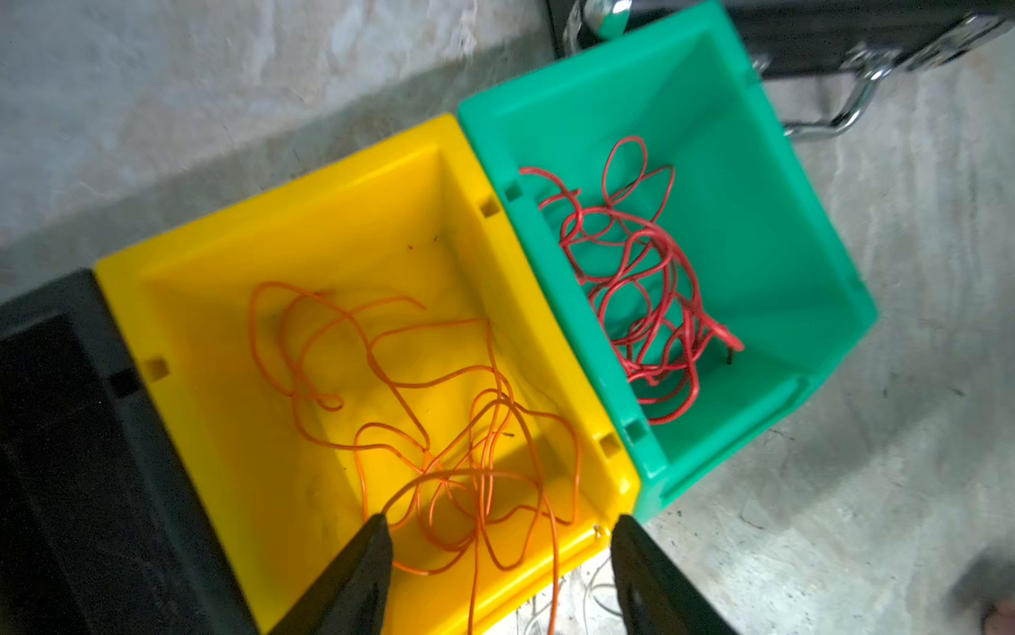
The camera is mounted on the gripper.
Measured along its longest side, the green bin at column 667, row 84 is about 185 millimetres.
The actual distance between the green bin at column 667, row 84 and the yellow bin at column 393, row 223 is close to 142 millimetres.
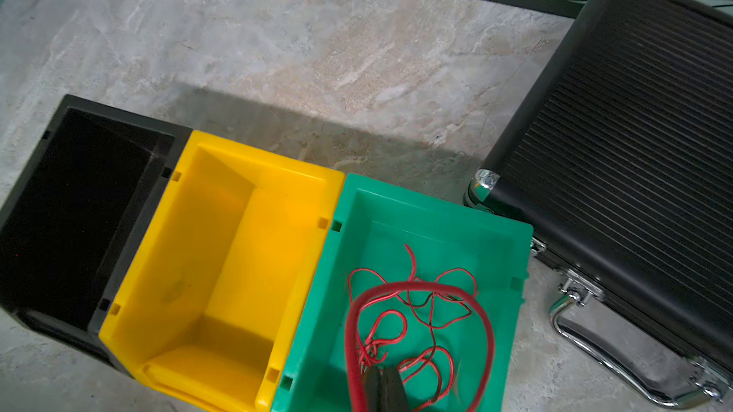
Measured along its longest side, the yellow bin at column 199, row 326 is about 182 millimetres.
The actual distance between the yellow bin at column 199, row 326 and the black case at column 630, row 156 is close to 351 millimetres.
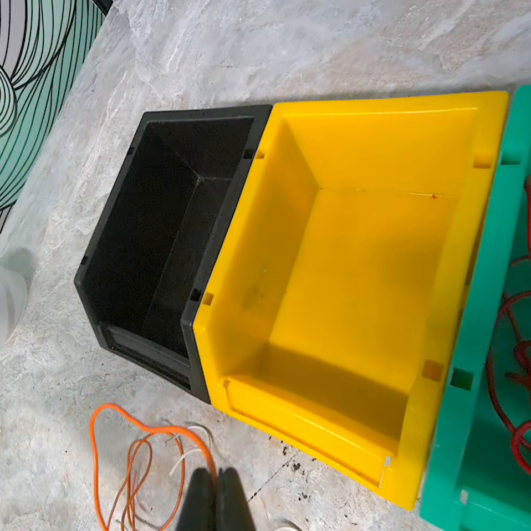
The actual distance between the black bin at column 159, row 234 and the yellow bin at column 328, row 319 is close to 162 millimetres.
